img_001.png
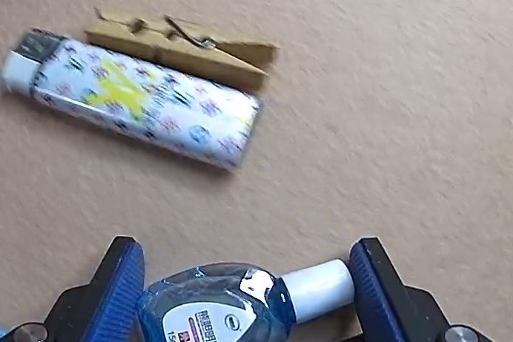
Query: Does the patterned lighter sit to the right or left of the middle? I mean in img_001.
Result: left
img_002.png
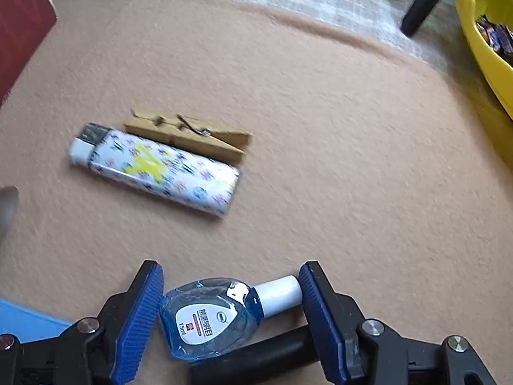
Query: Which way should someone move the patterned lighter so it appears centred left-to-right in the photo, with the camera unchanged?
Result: right
